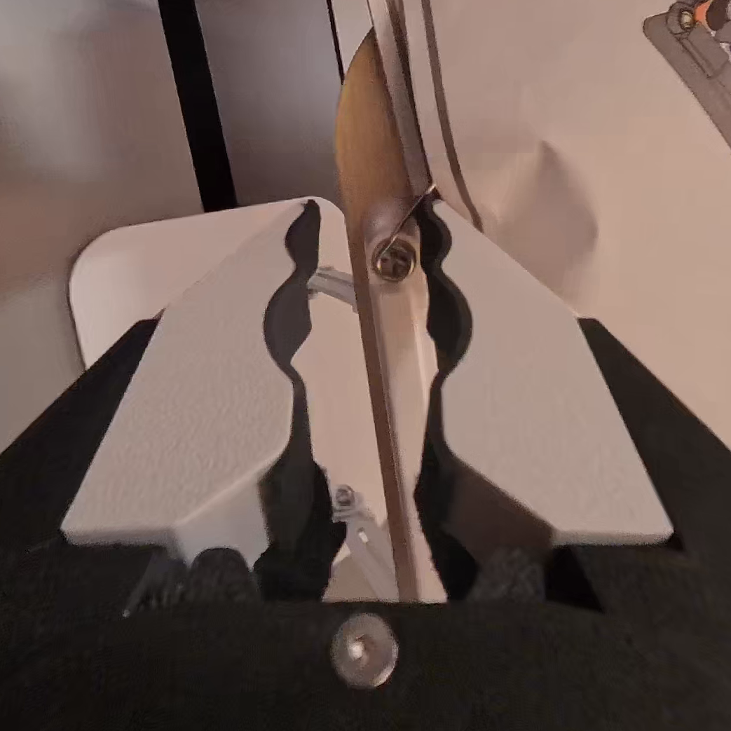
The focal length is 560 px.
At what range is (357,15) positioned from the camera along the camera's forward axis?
0.336 metres

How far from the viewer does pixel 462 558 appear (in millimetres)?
155

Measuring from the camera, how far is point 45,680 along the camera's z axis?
0.054 meters

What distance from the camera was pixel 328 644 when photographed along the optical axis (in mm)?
56

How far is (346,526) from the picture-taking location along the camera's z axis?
0.356 metres

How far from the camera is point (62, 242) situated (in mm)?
250

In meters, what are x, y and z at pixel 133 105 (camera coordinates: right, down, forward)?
(-0.114, -0.129, 0.257)

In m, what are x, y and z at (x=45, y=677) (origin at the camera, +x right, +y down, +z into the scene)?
(-0.027, 0.025, 0.054)

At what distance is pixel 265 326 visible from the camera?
0.092m

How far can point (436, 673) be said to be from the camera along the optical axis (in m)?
0.054

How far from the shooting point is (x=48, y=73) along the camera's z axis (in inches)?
9.12
